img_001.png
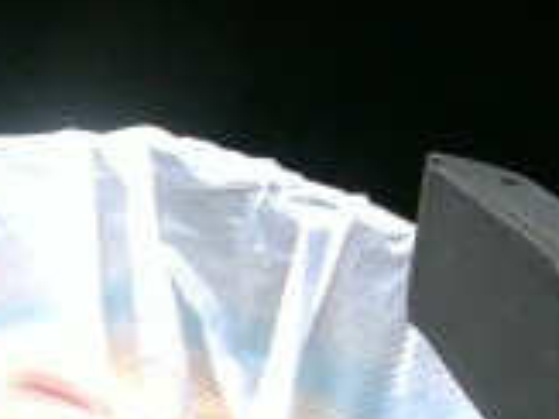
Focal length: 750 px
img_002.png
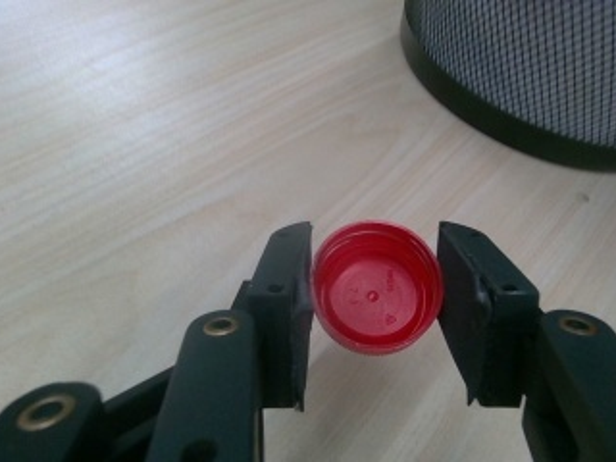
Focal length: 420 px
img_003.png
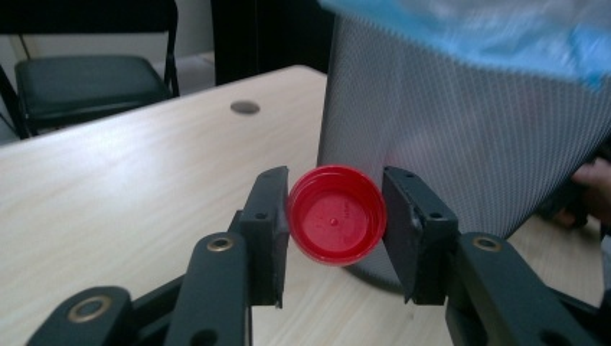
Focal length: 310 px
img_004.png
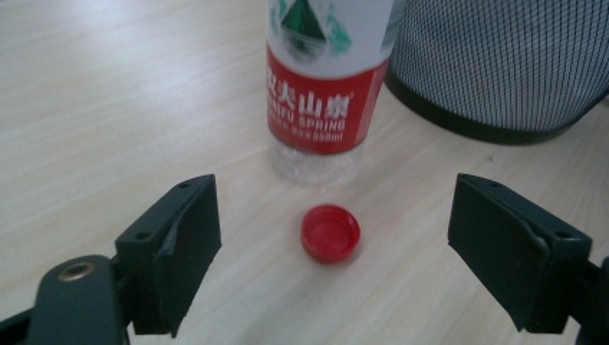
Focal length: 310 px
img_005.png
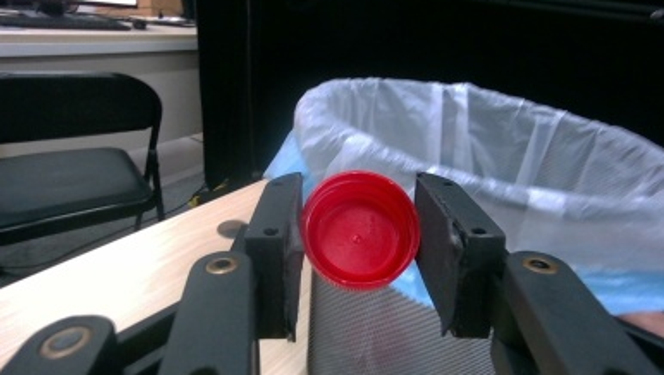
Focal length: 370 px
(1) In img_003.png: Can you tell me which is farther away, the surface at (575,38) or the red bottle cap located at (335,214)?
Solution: the surface at (575,38)
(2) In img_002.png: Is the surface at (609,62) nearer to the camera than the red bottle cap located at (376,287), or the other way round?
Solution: the red bottle cap located at (376,287)
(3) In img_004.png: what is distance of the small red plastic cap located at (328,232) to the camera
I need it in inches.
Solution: 7.1 inches
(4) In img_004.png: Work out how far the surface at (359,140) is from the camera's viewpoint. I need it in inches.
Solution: 7.0 inches
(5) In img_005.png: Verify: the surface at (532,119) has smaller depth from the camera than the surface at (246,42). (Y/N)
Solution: Y
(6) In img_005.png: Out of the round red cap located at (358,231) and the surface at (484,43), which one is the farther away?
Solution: the surface at (484,43)
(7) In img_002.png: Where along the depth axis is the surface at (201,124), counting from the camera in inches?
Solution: 7.6 inches
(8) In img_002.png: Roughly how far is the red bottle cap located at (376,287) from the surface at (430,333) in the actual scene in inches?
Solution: 2.3 inches
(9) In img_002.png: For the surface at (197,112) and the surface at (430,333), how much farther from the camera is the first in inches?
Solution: 2.1 inches
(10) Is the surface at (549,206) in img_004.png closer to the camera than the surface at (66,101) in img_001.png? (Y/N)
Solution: Y
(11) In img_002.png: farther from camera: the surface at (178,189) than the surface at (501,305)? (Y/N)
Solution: Y
